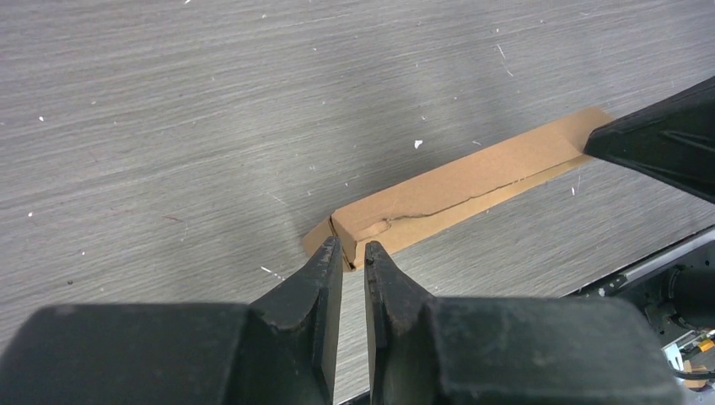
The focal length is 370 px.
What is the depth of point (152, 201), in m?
0.284
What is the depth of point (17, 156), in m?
0.265
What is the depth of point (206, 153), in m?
0.300
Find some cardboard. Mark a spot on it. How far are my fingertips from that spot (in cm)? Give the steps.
Where the fingertips would meet: at (351, 248), depth ≈ 14.9 cm
Cardboard: at (416, 208), depth ≈ 18.6 cm
Forward = object depth - fingertip depth = 18.6 - 14.9 = 3.7 cm
Right of the fingertips ≈ 3.2 cm
Down from the fingertips ≈ -1.6 cm
Straight-line distance = sqrt(forward^2 + right^2 + down^2) = sqrt(3.7^2 + 3.2^2 + (-1.6)^2) = 5.1 cm
